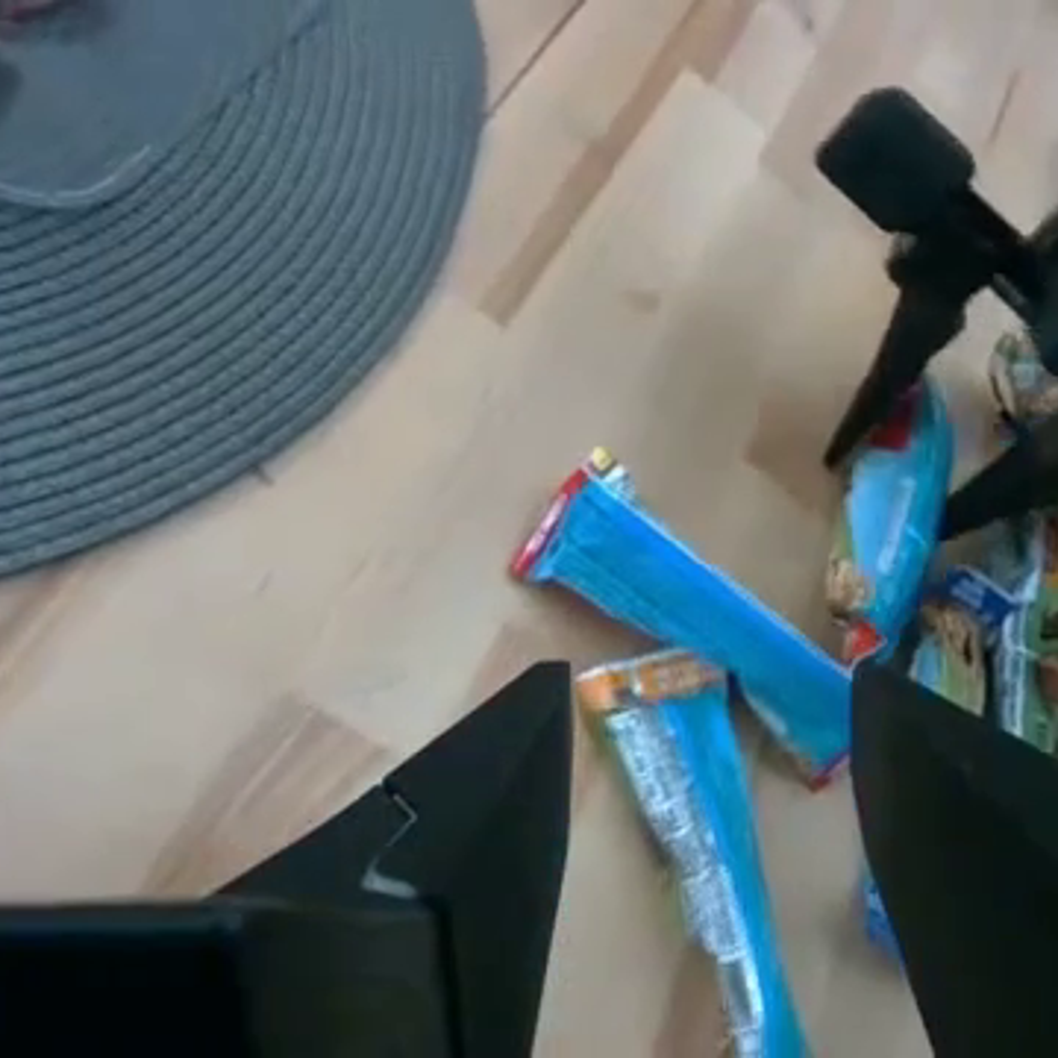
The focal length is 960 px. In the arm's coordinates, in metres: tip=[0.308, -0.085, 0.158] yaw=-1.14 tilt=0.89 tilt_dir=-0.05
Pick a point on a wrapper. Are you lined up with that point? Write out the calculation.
Wrapper: at (653, 700)
Spot straight below the gripper: (362, 835)
Error right in the picture ≈ 0.074 m
Error up in the picture ≈ 0.039 m
Picture right, in the arm's axes = (cos(yaw), sin(yaw)) = (cos(-1.14), sin(-1.14)) = (0.418, -0.909)
Picture up, in the arm's axes = (-sin(yaw), cos(yaw)) = (0.909, 0.418)
Move = error right · picture right + error up · picture up = 0.074 · (0.418, -0.909) + 0.039 · (0.909, 0.418) = (0.066, -0.051) m
Target = tip + move = (0.308, -0.085) + (0.066, -0.051) = (0.374, -0.136) m
Distance to move = √(0.066² + (-0.051)²) = 0.083 m
Lined up (within 0.02 m)? 0.083 ≥ 0.02, so no
